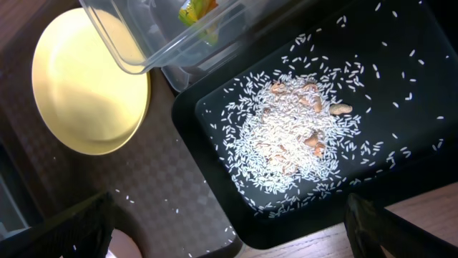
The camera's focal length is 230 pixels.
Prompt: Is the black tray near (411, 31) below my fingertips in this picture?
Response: no

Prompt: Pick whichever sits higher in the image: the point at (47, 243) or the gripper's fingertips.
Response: the gripper's fingertips

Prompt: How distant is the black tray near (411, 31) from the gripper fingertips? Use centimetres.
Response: 23.9

